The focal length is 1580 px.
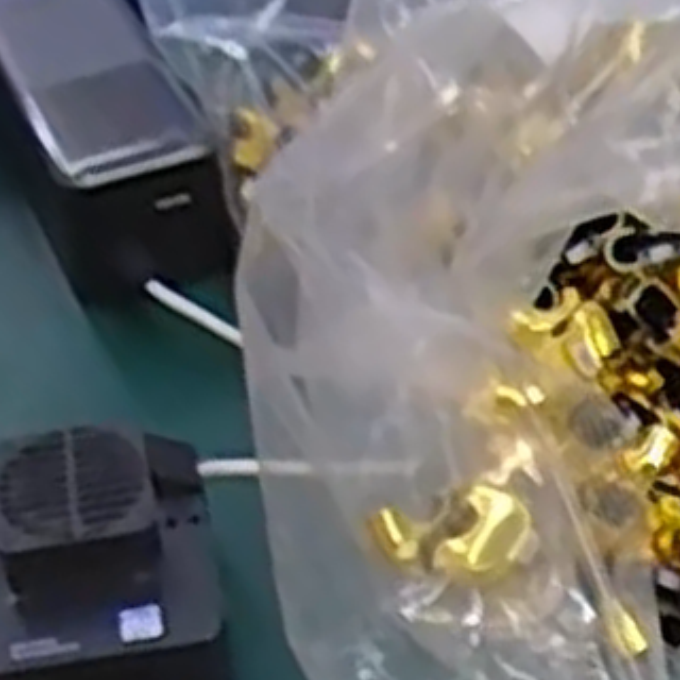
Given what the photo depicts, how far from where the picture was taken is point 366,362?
0.405 metres

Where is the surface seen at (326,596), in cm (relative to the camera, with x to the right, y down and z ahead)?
(-0.3, 5.8, 35.7)

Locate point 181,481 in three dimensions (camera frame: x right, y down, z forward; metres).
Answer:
(-0.041, 0.037, 0.409)

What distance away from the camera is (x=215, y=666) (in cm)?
38.4

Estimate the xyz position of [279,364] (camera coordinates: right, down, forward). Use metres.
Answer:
(-0.015, 0.006, 0.401)

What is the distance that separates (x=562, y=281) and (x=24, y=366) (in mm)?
173

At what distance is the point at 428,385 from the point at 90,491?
91mm

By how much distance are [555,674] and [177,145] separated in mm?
235

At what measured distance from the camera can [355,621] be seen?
35.1cm

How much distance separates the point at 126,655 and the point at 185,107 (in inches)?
8.37

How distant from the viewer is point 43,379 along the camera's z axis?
50.7cm

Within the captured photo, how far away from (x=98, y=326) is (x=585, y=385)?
183 millimetres

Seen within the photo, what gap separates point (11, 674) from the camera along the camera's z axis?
0.374 m

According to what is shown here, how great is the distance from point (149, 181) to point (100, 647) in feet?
0.592

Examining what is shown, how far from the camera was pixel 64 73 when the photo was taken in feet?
1.753

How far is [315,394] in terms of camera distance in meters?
0.406

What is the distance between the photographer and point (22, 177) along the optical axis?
574 millimetres

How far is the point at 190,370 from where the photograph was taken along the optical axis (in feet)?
1.733
